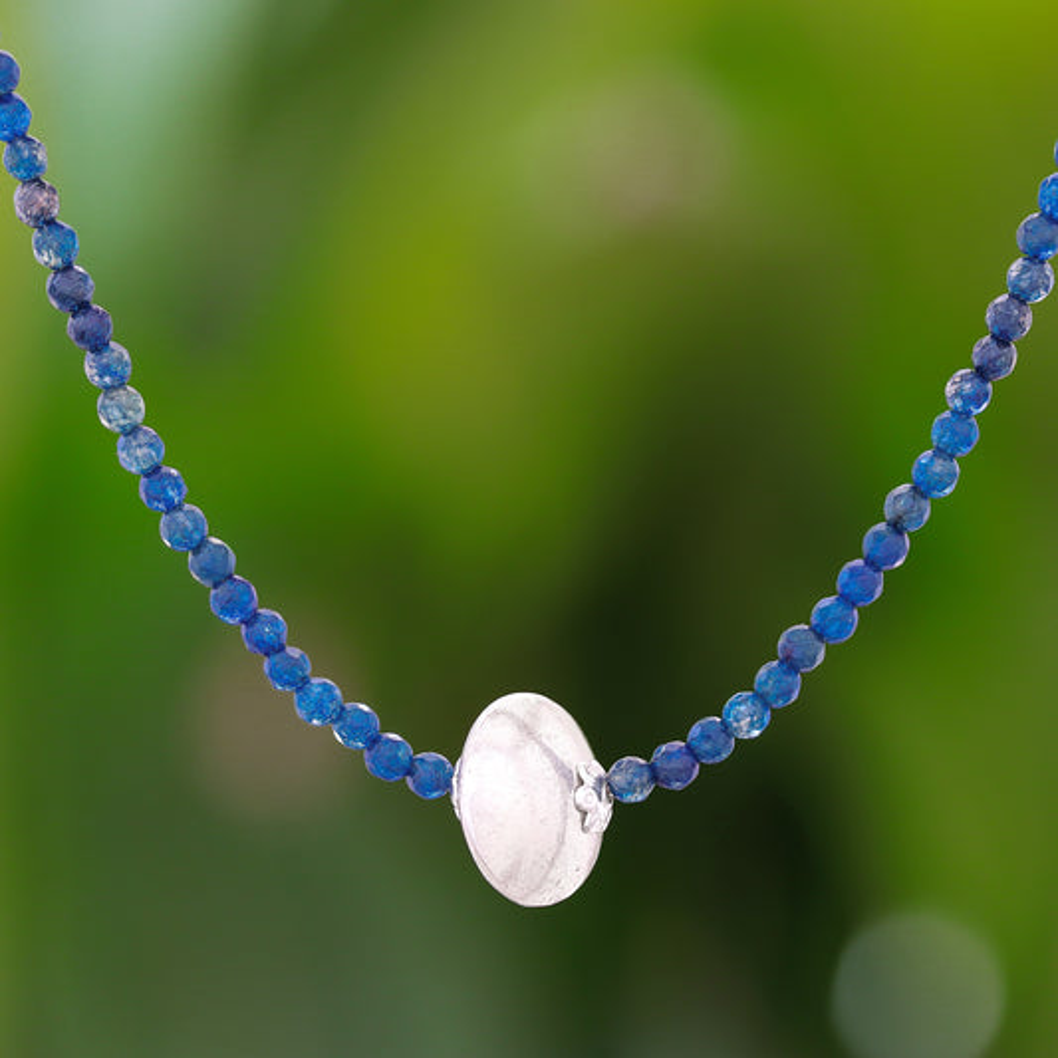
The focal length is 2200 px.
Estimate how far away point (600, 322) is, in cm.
17.5
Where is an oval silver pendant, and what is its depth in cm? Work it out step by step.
Pixel: (530, 800)
Endpoints: (515, 695), (546, 906)
Span in the image = √((546 − 515)² + (906 − 695)²) = 213 px
Physical span ≈ 1.5 cm
Distance from the camera = focal length × physical span ÷ span in the image = 2200 × 1.5 ÷ 213 = 15.5 cm
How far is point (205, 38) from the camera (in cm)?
17.9
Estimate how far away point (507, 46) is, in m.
0.175
